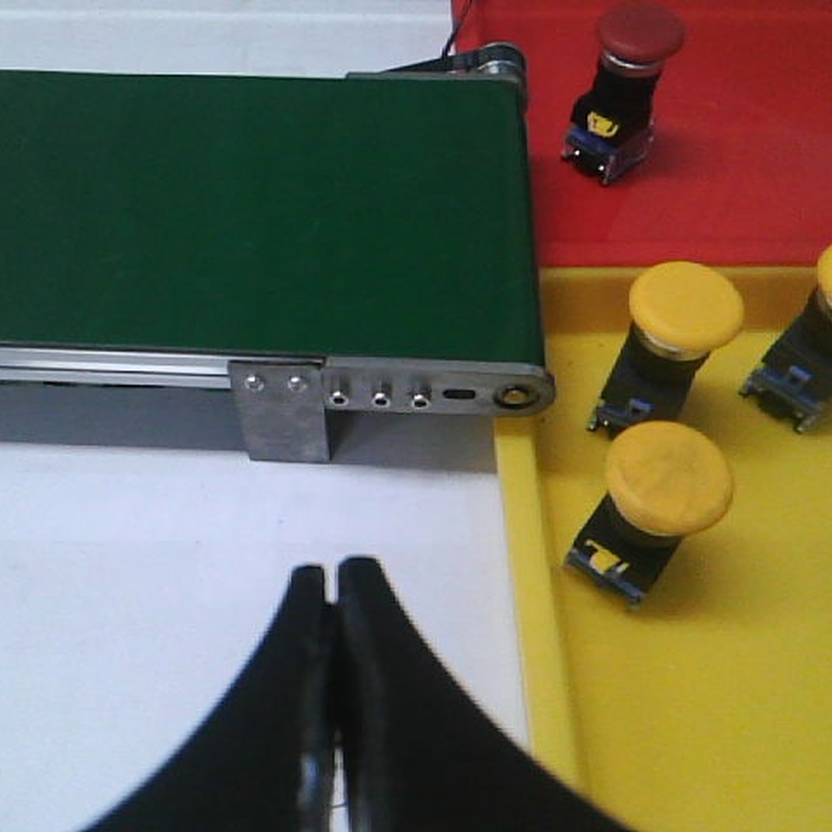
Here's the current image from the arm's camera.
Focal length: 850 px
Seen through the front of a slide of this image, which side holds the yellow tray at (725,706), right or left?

Right

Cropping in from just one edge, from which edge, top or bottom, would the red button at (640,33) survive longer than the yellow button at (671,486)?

Bottom

